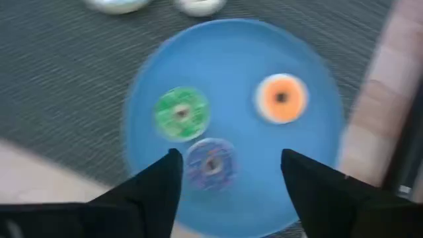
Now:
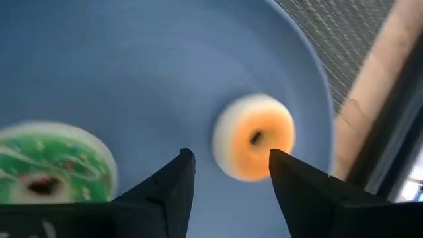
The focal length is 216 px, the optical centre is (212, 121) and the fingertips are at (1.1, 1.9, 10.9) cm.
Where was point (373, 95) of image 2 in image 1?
[401, 76]
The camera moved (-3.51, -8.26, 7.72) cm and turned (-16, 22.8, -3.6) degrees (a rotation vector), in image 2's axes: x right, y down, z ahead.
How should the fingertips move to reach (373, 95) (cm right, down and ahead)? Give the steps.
Same point in image 1: (401, 76)
Lens distortion: small
Corrected for the turn = (401, 76) rotated by (16, -22.8, 3.6) degrees = (296, 33)
Parallax in x = 296 - 373 = -77 px
Pixels from centre = 296 - 212 = 84 px
Depth = (focal length · move right - pixels from centre · move ahead) / parallax = (216 · (-3.51) - 84 · 7.72) / (-77) = (-758.16 - 648.48) / (-77) = -1406.64 / (-77) = 18.3 cm
Right of the camera ≈ 13.8 cm
Down from the camera ≈ -2.2 cm
From the fingertips = (right, down, depth) - fingertips = (13.8, -2.2, 18.3) - (1.1, 1.9, 10.9) = (12.7, -4.1, 7.4) cm
Between the fingers? no
